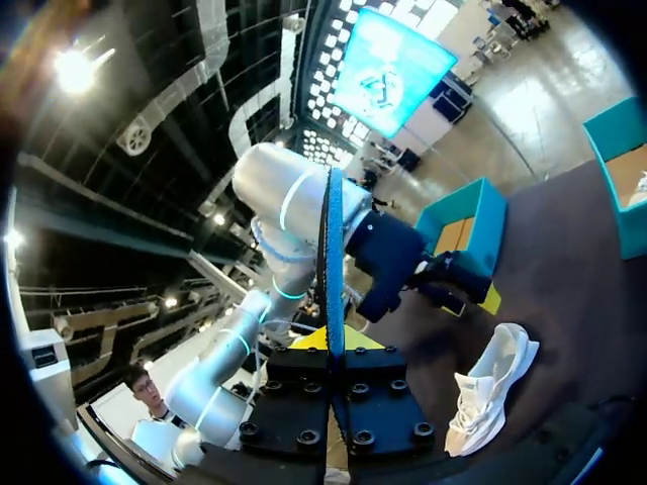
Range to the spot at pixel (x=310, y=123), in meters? Somewhere near 6.849 meters.
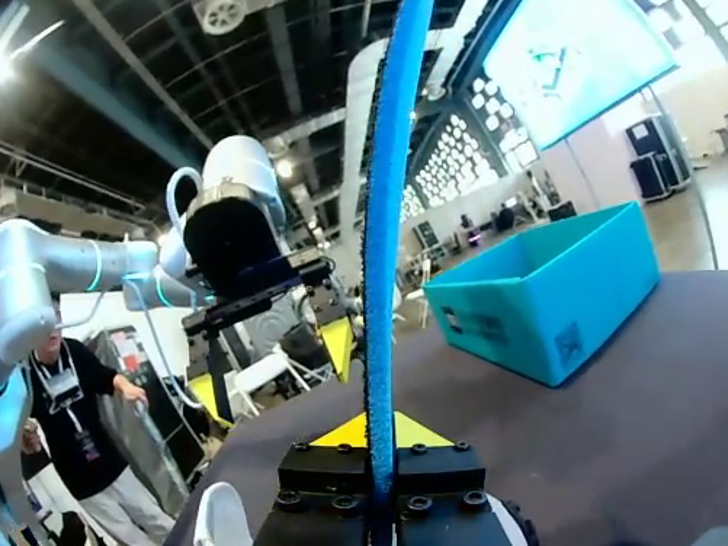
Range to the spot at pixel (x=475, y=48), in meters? Somewhere near 5.102 meters.
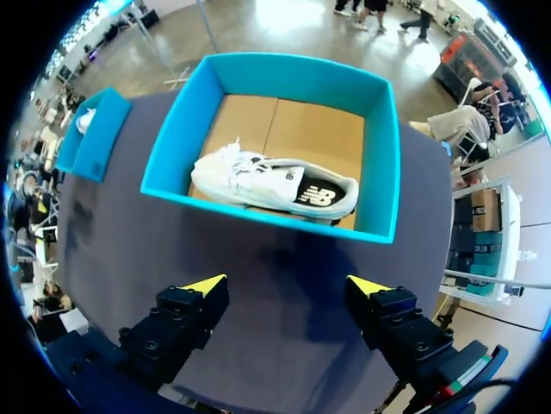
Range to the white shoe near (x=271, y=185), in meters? Somewhere near 0.242 meters.
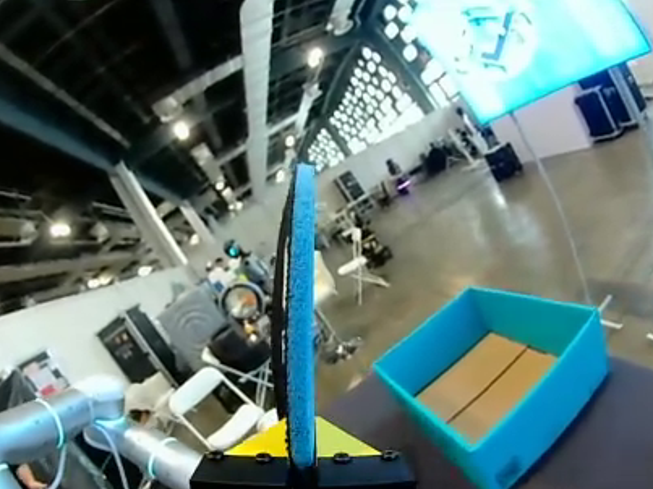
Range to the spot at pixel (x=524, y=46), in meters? Somewhere near 0.952 meters.
